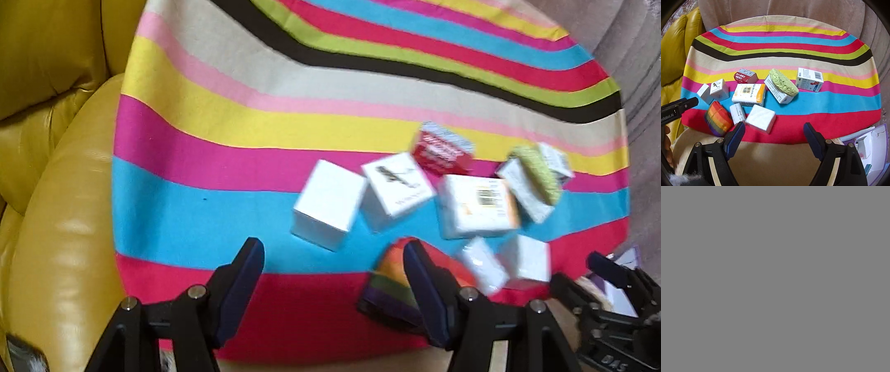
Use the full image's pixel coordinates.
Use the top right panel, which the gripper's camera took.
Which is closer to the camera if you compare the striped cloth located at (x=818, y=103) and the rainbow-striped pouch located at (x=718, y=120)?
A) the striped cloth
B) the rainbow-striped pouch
B
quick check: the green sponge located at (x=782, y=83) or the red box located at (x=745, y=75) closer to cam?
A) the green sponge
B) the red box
A
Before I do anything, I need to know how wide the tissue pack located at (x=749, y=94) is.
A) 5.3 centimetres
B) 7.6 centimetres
A
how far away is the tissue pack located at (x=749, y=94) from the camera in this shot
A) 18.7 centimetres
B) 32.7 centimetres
A
